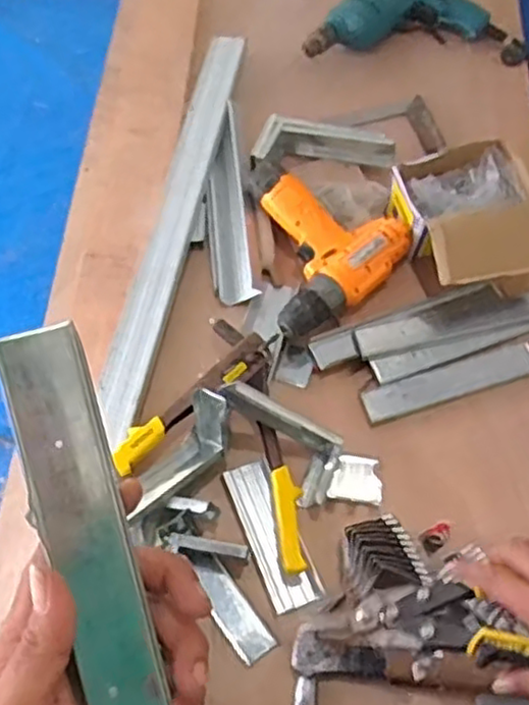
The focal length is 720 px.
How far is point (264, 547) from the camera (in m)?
0.706
